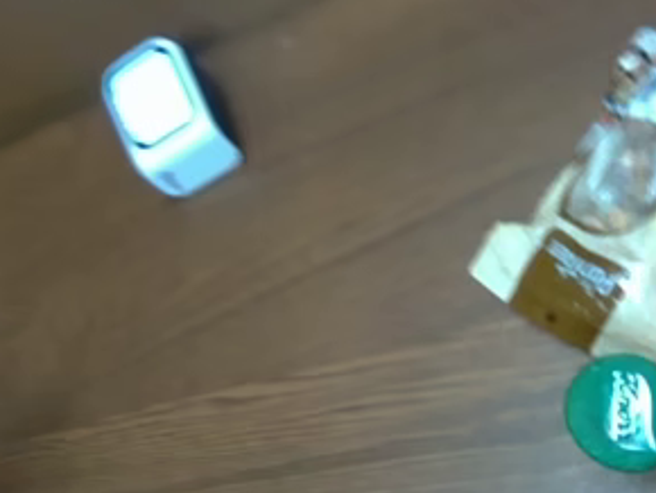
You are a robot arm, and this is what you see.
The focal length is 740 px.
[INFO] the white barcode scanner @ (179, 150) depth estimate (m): 0.678
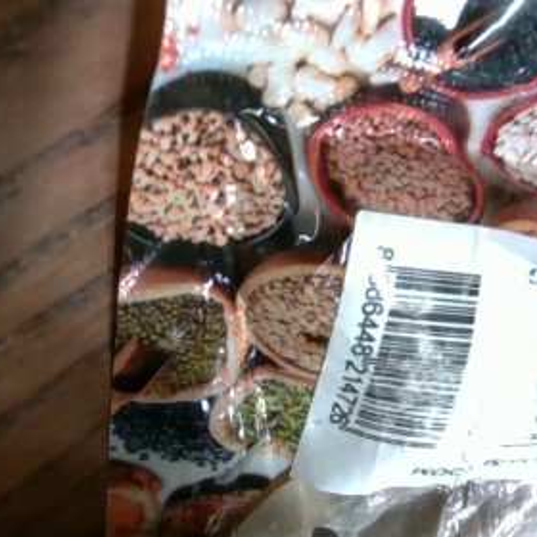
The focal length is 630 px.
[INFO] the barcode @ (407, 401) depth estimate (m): 0.086
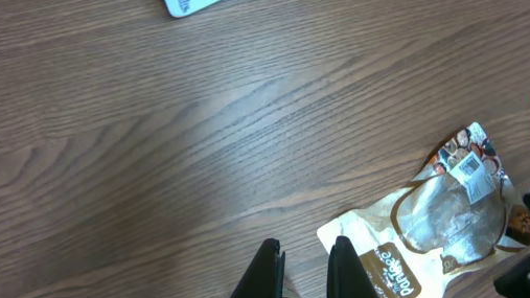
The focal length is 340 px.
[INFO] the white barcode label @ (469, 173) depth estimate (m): 0.379
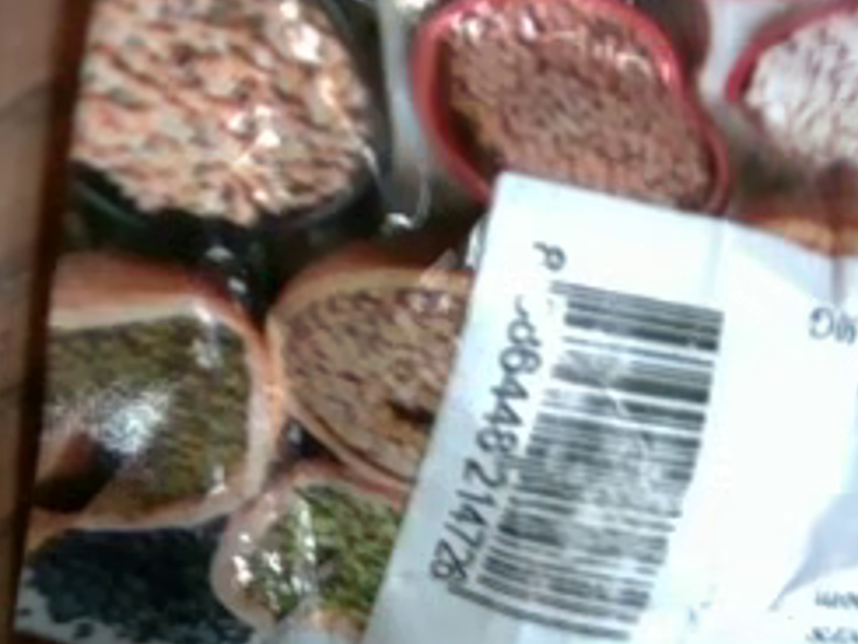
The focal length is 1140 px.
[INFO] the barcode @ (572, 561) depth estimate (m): 0.087
